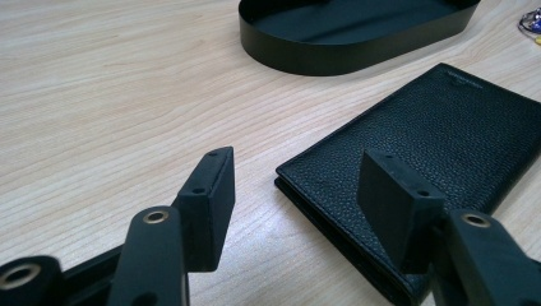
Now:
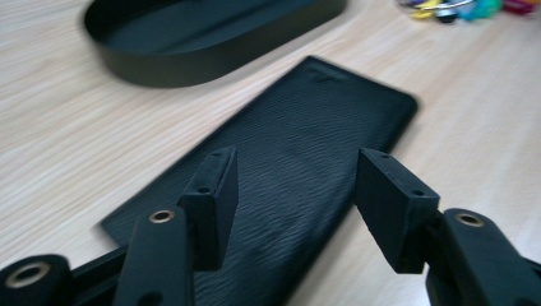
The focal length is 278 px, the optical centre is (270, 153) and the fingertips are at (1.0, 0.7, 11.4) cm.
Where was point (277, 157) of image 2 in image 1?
[420, 147]
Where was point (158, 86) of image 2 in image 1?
[296, 72]
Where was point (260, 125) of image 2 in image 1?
[404, 115]
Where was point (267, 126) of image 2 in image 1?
[410, 117]
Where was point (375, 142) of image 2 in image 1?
[520, 145]
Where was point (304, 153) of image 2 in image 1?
[446, 147]
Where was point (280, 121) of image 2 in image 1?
[421, 115]
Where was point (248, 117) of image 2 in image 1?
[388, 108]
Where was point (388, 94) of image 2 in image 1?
[529, 105]
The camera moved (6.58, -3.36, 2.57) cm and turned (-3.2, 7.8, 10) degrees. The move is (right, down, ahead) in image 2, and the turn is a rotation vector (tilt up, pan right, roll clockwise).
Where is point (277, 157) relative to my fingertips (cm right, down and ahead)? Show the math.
Match in image 1: (420, 147)
Lens distortion: small
With the camera's turn undone = (420, 147) rotated by (3.2, -7.8, -10) degrees = (371, 111)
Shift in x = 371 − 277 = 94 px
Pixels from centre = 371 − 270 = 101 px
Depth = (focal length × move right − pixels from centre × move ahead) / shift = (278 × 6.58 − 101 × 2.57) / 94 = (1829.24 − 259.57) / 94 = 1569.67 / 94 = 16.7 cm
Right of the camera = (x − centre x) × depth / focal length = (277 − 270) × 16.7 / 278 = 0.4 cm
Down from the camera = (y − centre y) × depth / focal length = (157 − 153) × 16.7 / 278 = 0.2 cm
From the fingertips = (right, down, depth) − fingertips = (0.4, 0.2, 16.7) − (1.0, 0.7, 11.4) = (-0.6, -0.5, 5.3) cm
If I closed now, would that point be between the fingertips? no
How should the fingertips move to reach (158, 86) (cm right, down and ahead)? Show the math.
Match in image 1: (296, 72)
Lens distortion: small
With the camera's turn undone = (296, 72) rotated by (3.2, -7.8, -10) degrees = (242, 55)
Shift in x = 242 − 158 = 84 px
Pixels from centre = 242 − 270 = -28 px
Depth = (focal length × move right − pixels from centre × move ahead) / shift = (278 × 6.58 − (-28) × 2.57) / 84 = (1829.24 − (-71.96)) / 84 = 1901.2 / 84 = 22.6 cm
Right of the camera = (x − centre x) × depth / focal length = (158 − 270) × 22.6 / 278 = -9.1 cm
Down from the camera = (y − centre y) × depth / focal length = (86 − 153) × 22.6 / 278 = -5.4 cm
From the fingertips = (right, down, depth) − fingertips = (-9.1, -5.4, 22.6) − (1.0, 0.7, 11.4) = (-10.1, -6.1, 11.2) cm
If I closed now, would that point be between the fingertips? no
